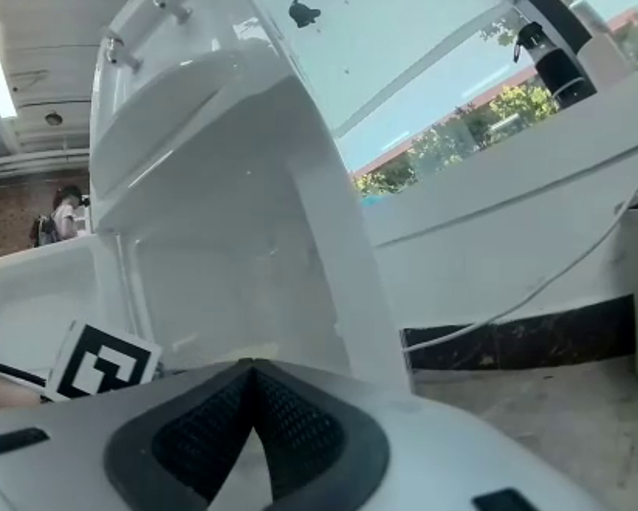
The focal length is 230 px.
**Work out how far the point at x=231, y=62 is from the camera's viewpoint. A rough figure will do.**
13cm

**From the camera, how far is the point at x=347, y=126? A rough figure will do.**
91cm

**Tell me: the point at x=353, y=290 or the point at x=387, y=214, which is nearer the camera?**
the point at x=353, y=290

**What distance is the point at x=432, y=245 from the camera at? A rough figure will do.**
46cm

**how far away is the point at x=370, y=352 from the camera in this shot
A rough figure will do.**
16cm

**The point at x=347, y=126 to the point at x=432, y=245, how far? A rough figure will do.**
69cm

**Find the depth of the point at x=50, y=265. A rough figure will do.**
17cm

